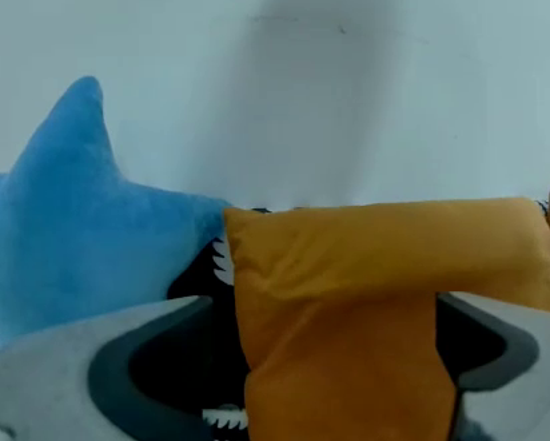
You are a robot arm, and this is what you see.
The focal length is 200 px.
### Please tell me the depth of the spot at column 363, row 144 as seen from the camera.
~0.277 m.

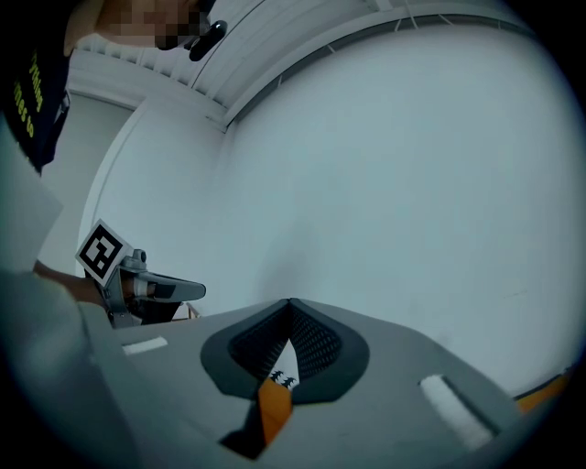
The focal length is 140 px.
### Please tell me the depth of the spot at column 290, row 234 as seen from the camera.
~0.555 m.

